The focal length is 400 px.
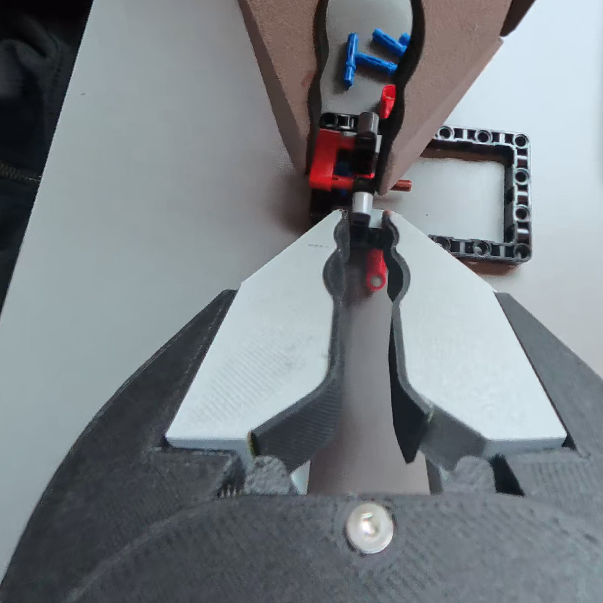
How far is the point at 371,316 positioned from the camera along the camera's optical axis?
0.514 ft

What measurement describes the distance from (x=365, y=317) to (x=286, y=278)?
0.211 feet

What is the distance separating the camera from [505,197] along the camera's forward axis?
15.1 cm

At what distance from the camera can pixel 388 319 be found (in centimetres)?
15.6

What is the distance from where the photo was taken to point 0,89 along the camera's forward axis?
199 millimetres

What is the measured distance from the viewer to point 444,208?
0.155 meters

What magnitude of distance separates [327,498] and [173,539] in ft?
0.062

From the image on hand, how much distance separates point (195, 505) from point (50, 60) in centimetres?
23.6

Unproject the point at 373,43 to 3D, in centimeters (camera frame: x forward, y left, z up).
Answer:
(16.5, -3.4, 11.9)

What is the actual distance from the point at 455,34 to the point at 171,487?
0.381 feet

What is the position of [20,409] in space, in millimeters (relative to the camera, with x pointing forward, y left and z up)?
(173, 99, -37)

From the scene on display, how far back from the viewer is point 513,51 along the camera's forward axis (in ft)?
0.508

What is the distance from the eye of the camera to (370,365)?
155 mm

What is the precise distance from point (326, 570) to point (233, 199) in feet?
0.469

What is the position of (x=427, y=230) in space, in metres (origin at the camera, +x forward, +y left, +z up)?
(0.156, -0.054, 0.031)

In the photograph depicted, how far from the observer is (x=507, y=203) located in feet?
0.491

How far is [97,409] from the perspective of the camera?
0.556ft
